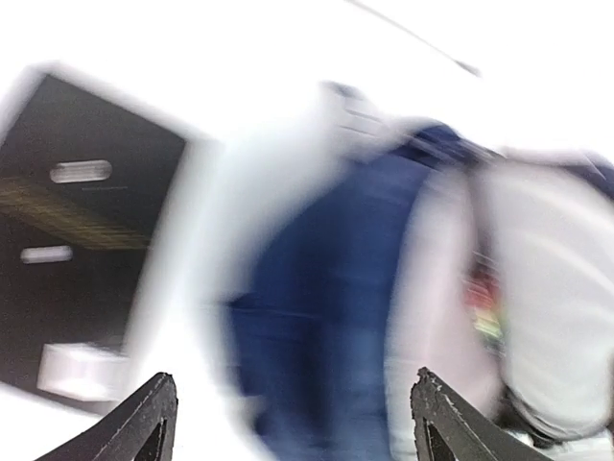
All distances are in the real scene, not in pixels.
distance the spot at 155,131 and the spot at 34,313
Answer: 6.2 inches.
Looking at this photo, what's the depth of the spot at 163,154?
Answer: 8.8 inches.
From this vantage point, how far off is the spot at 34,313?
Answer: 6.2 inches.
